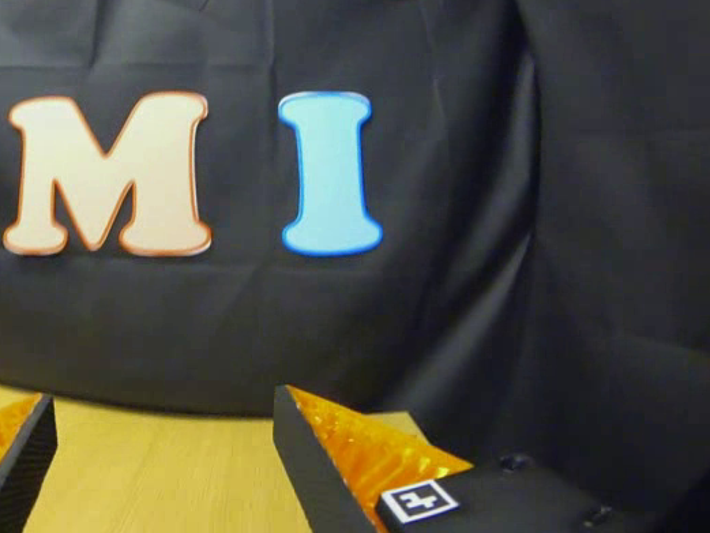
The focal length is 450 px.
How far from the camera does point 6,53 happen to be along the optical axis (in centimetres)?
52.0

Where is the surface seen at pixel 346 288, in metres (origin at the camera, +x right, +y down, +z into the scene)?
(-0.013, 0.043, 0.769)

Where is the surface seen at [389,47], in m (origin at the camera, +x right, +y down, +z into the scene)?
(0.106, -0.471, 0.774)

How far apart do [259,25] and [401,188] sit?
1.417ft

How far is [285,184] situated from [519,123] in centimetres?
55.7

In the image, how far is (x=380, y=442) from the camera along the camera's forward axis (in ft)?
0.403

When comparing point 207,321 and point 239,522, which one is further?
point 207,321

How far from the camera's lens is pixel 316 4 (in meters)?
0.723

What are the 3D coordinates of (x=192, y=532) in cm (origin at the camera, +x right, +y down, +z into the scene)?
(-14.9, 38.6, 43.2)

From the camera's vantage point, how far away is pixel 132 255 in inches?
25.55

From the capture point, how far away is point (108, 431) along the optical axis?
1.962 feet

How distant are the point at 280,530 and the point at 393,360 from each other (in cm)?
43.0

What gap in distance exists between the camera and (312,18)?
722 millimetres

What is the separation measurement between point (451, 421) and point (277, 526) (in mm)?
540

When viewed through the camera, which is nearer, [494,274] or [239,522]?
[239,522]

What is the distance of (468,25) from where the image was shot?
0.832 metres

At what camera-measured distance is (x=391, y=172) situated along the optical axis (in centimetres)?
78.0

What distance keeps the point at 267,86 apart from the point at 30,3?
0.538 m

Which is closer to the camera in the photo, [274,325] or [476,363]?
[274,325]

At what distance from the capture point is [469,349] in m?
0.906

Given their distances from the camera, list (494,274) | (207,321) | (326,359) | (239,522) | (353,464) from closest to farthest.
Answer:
(353,464) → (239,522) → (207,321) → (326,359) → (494,274)

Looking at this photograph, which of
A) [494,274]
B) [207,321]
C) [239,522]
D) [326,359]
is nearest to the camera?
[239,522]

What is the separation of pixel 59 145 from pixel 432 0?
857mm
